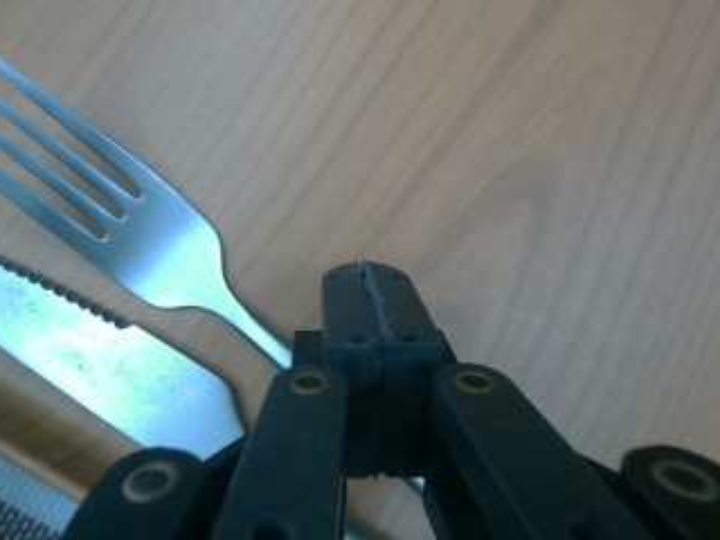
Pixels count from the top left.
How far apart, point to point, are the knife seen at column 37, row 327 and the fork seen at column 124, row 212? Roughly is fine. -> 3 cm.
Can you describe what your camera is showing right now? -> My closed black gripper is in front of some metal cutlery lying on a wood-grain surface.
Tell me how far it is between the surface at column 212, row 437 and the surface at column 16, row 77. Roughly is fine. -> 9 cm.
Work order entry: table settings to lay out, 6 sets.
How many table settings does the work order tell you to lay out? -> 6 sets
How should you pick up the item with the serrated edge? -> By its handle, keeping clear of the blade.
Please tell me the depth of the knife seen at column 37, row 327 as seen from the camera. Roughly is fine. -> 10 cm.
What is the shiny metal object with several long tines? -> It is a fork.
